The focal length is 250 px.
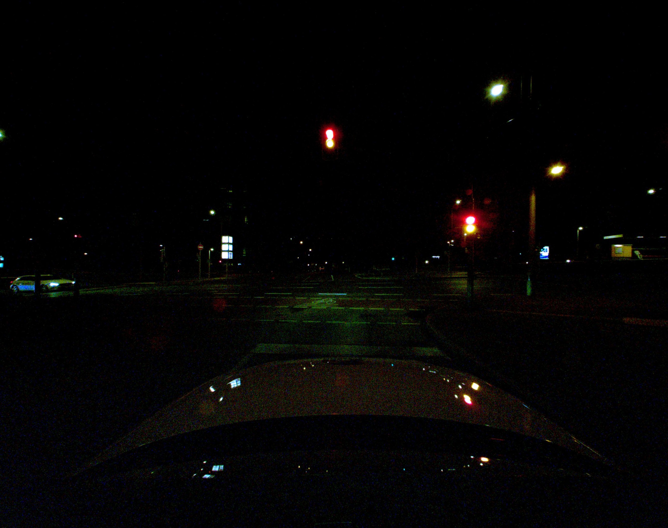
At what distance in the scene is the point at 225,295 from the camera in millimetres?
12946

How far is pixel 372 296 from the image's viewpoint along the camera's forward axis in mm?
12638

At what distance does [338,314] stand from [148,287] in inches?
861

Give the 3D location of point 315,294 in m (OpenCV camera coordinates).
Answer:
(-1.25, 1.65, 13.27)

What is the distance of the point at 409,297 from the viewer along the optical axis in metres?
12.0

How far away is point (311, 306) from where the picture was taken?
9.36m

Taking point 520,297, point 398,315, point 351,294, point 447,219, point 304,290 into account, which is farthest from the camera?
point 447,219

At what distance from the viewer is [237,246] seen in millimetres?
59739

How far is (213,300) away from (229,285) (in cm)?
1060

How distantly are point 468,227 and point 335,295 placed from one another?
6.77 metres

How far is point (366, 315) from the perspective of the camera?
307 inches

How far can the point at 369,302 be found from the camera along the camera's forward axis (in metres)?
10.3

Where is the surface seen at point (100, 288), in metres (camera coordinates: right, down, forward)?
(-21.39, 2.32, 22.48)

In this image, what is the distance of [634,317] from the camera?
6117 millimetres

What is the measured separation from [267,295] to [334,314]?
6261 mm

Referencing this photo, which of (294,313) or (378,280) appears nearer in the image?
(294,313)

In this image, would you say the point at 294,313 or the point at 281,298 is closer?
the point at 294,313

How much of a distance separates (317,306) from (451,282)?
1331cm

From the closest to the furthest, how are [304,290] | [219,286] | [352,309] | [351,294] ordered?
[352,309] → [351,294] → [304,290] → [219,286]

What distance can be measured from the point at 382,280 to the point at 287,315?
14680 millimetres

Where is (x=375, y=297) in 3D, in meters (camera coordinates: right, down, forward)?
(1.77, 1.64, 11.90)

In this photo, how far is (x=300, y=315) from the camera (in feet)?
25.0

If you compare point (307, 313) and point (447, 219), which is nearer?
point (307, 313)
